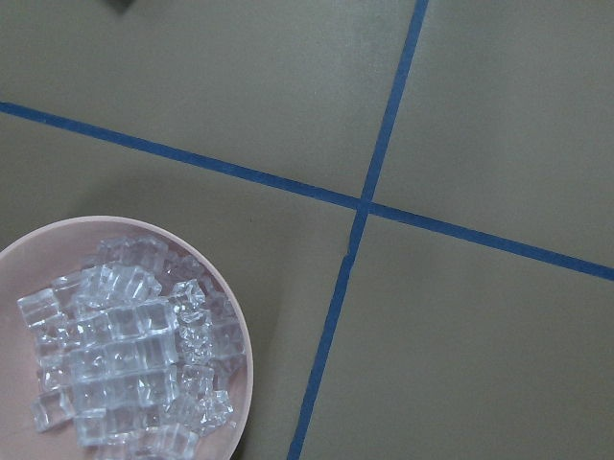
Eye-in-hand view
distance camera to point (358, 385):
0.372 meters
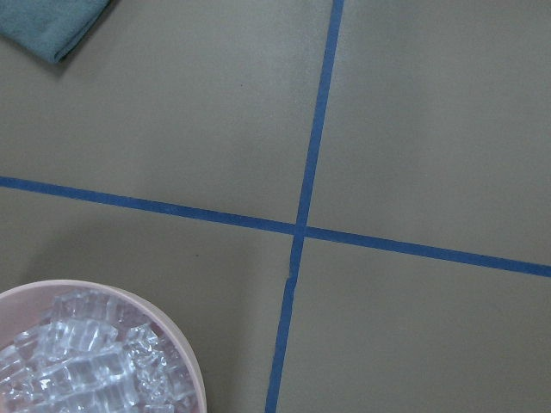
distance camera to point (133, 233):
0.370 meters
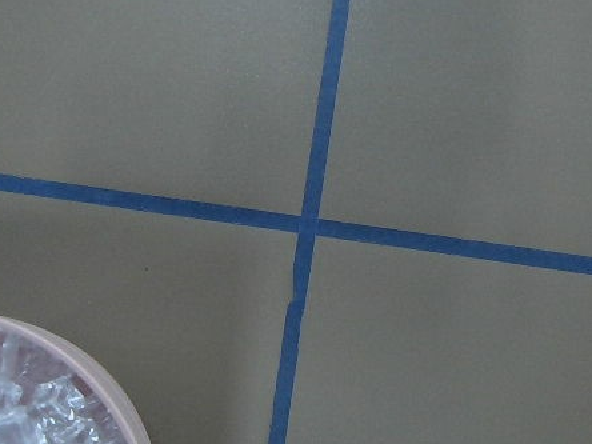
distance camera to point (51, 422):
0.298 meters
